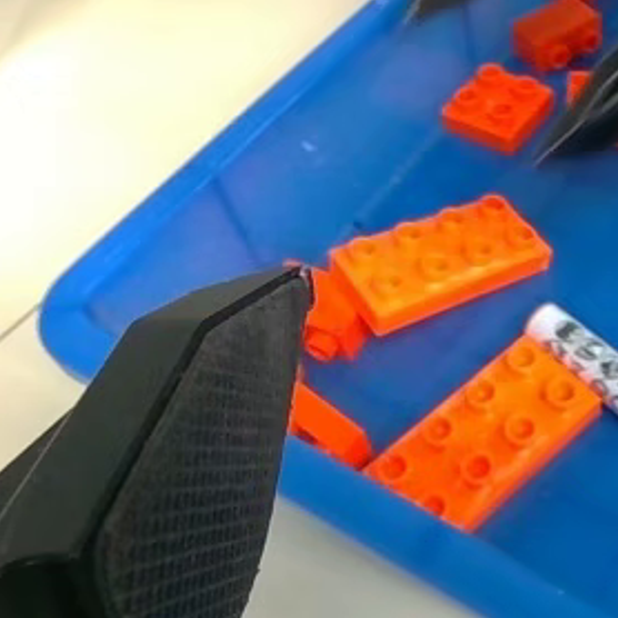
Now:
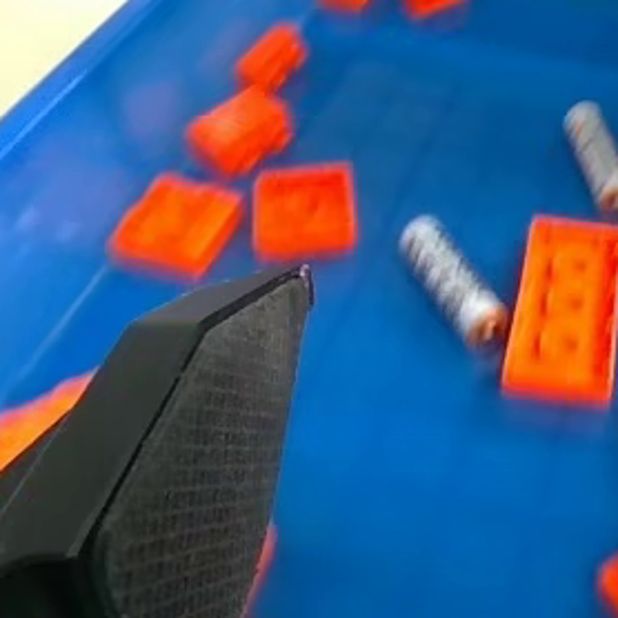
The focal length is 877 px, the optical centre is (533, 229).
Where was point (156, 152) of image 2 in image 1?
[486, 41]
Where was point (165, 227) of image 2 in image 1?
[487, 107]
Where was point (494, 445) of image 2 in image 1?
out of view
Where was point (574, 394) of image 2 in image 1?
out of view
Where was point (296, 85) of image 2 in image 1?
out of view
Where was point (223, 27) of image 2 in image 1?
out of view
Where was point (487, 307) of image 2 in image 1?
out of view
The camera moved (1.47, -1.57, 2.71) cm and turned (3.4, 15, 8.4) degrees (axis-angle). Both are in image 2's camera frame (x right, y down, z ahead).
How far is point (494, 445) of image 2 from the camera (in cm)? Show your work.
Match in image 1: out of view, so can't triangulate
Depth ≈ 23.3 cm
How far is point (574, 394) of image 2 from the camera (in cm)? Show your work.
Match in image 1: out of view, so can't triangulate
Depth ≈ 23.8 cm
